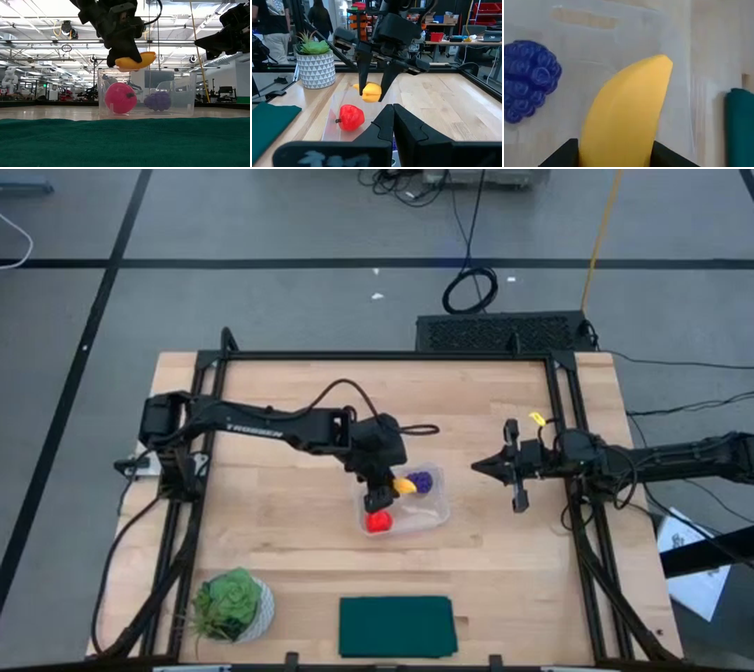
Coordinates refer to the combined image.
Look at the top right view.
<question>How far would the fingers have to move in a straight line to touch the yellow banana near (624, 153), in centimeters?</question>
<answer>2.8 cm</answer>
